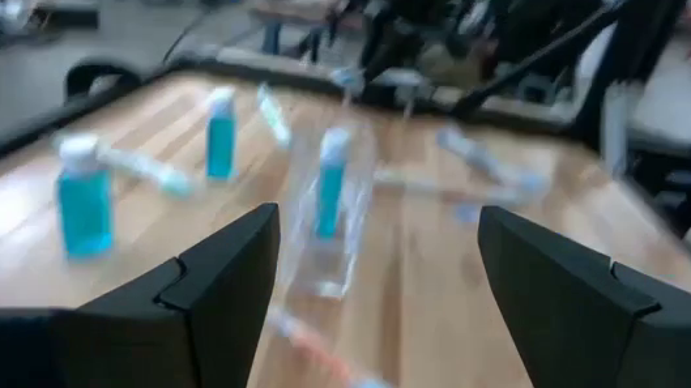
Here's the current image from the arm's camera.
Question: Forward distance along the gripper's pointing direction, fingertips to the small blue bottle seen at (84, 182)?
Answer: approx. 18.0 cm

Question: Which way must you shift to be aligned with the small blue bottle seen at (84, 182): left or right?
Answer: left

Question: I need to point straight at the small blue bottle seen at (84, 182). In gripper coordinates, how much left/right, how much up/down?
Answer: 19.7 cm to the left / 6.4 cm down

